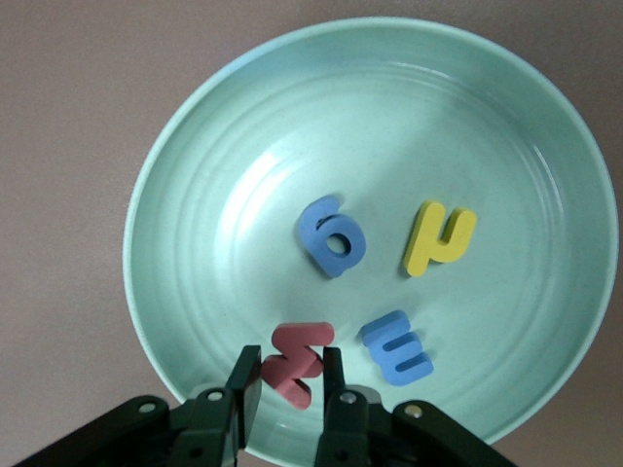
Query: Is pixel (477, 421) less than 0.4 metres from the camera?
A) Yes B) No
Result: A) Yes
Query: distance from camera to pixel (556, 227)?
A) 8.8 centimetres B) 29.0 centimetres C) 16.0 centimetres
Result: C) 16.0 centimetres
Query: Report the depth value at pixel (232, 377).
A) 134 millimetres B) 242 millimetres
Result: A) 134 millimetres
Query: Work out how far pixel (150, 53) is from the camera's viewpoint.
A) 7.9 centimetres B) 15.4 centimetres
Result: B) 15.4 centimetres
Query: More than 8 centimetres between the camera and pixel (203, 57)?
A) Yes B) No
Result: A) Yes
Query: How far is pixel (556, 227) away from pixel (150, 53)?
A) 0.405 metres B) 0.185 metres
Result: B) 0.185 metres
